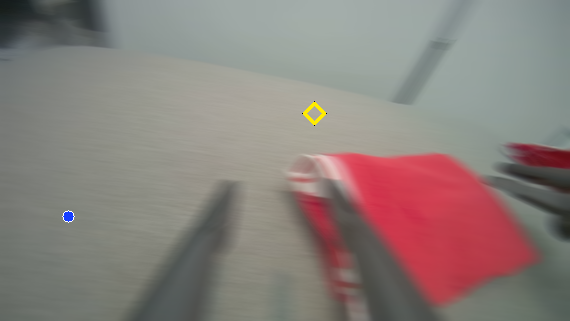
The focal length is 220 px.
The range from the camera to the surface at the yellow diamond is 32 cm.
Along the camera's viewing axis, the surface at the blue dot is 14 cm out.
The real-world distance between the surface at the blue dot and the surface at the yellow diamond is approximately 28 cm.
